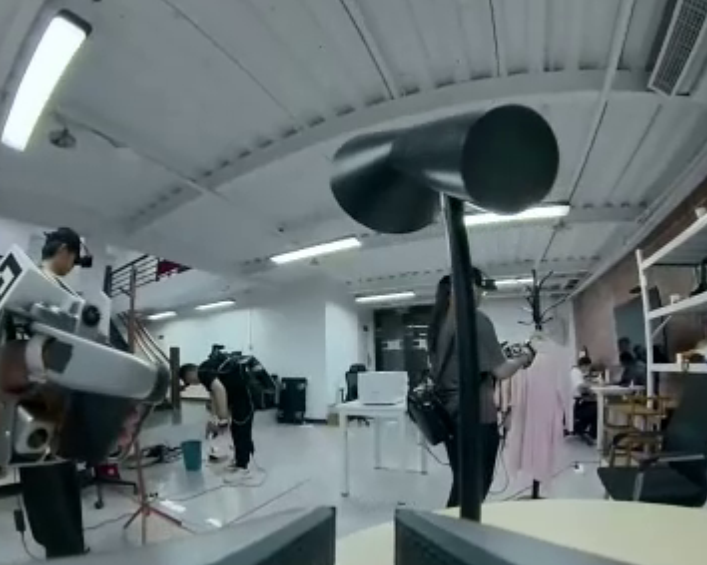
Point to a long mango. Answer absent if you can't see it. absent
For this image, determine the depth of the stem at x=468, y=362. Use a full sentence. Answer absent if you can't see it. By my estimate, the stem at x=468, y=362 is 0.14 metres from the camera.
